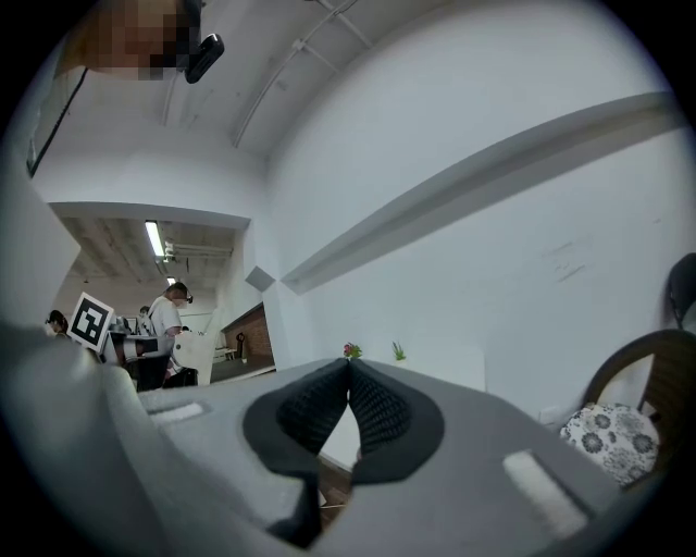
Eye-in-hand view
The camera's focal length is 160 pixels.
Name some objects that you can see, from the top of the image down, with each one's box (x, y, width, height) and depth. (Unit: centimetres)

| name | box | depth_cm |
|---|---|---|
| green potted plant | [393, 342, 13, 22] | 73.1 |
| green potted plant | [344, 343, 18, 15] | 89.3 |

